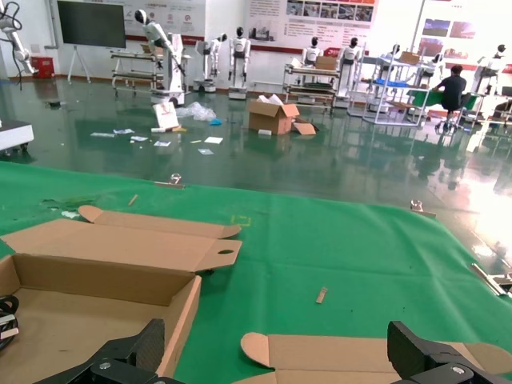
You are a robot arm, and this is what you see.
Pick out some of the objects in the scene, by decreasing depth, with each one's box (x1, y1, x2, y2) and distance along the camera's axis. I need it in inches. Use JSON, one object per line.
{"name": "white humanoid robot", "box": [194, 34, 227, 93], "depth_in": 239.7}
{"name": "white humanoid robot", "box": [229, 27, 250, 100], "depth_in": 234.3}
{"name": "metal utility cart", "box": [283, 64, 340, 114], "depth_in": 231.0}
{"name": "red box", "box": [31, 57, 54, 78], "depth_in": 229.6}
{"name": "large black monitor", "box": [58, 1, 126, 48], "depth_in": 228.0}
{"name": "white humanoid robot", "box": [301, 37, 323, 83], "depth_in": 226.2}
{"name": "open brown cardboard box", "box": [315, 56, 337, 70], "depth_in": 223.8}
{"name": "white humanoid robot", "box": [336, 38, 360, 108], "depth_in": 217.0}
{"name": "metal utility cart", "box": [111, 51, 163, 97], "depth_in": 213.1}
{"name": "metal utility cart", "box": [347, 57, 430, 126], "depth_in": 208.9}
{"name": "white humanoid robot", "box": [135, 10, 185, 106], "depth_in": 202.7}
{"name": "white humanoid robot", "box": [471, 45, 506, 95], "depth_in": 196.9}
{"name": "white humanoid robot", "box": [419, 53, 445, 86], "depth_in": 196.6}
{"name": "clear plastic bag", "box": [176, 102, 216, 121], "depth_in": 187.0}
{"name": "open brown cardboard box", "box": [293, 118, 316, 135], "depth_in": 172.7}
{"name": "open brown cardboard box", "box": [249, 100, 299, 134], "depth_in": 159.2}
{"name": "open brown cardboard box", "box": [0, 206, 242, 384], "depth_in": 15.8}
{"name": "black coiled cable", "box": [0, 295, 19, 351], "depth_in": 13.6}
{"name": "open brown cardboard box", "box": [237, 333, 512, 384], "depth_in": 13.4}

